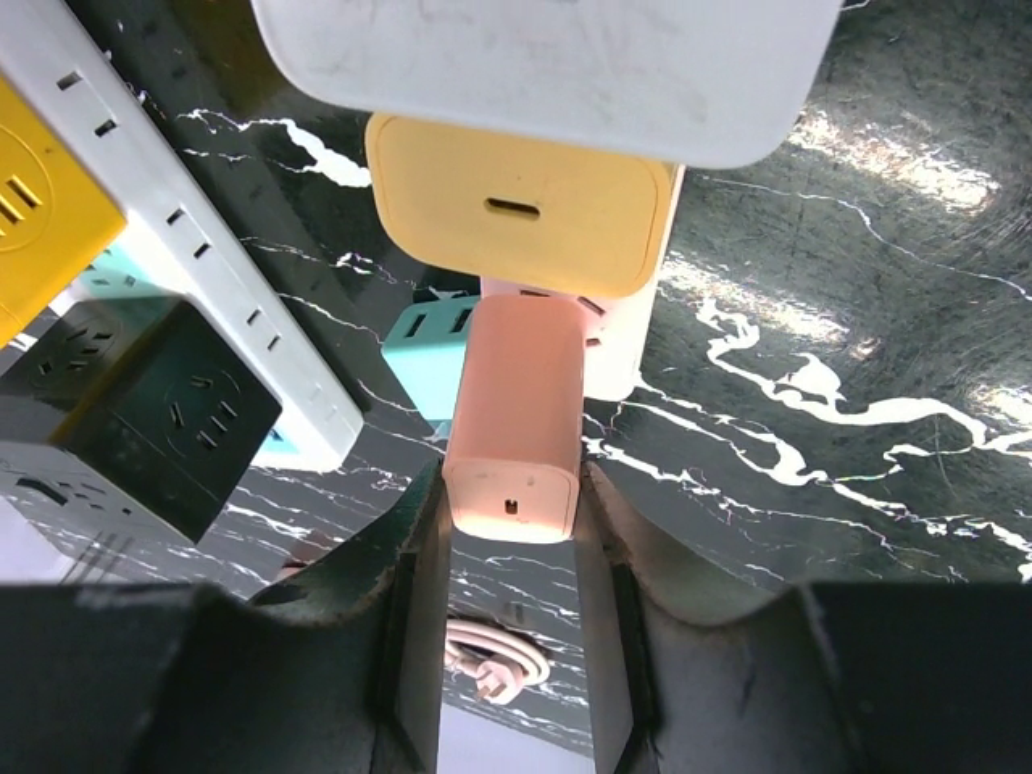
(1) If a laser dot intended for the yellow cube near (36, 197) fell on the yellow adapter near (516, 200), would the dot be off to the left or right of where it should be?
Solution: Right
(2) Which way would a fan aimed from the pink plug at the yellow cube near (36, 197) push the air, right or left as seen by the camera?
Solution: Left
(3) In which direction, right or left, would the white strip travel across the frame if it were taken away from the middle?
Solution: Left
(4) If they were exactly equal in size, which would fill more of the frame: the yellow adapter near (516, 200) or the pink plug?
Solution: The yellow adapter
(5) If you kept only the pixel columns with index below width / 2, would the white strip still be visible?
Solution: Yes
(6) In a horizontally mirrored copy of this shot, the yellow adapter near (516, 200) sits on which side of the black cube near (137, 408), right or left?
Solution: Left
